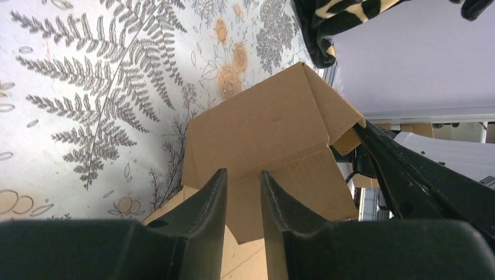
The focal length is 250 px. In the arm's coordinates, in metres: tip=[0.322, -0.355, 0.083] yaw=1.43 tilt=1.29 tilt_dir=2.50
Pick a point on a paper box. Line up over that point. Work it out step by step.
Paper box: pixel (263, 134)
Going straight down, the gripper lands at: (241, 174)
Gap right in the image ≈ 0.007 m
Gap up in the image ≈ 0.024 m
Image right, in the arm's axes = (cos(yaw), sin(yaw)) = (cos(1.43), sin(1.43)) = (0.140, 0.990)
Image up, in the arm's axes = (-sin(yaw), cos(yaw)) = (-0.990, 0.140)
Move = gap right * image right + gap up * image up = 0.007 * (0.140, 0.990) + 0.024 * (-0.990, 0.140) = (-0.023, 0.010) m
Target = tip + move = (0.322, -0.355) + (-0.023, 0.010) = (0.299, -0.345) m
Distance to move = sqrt((-0.023)^2 + 0.010^2) = 0.025 m
Already lined up (within 0.02 m)? 0.025 >= 0.02, so no
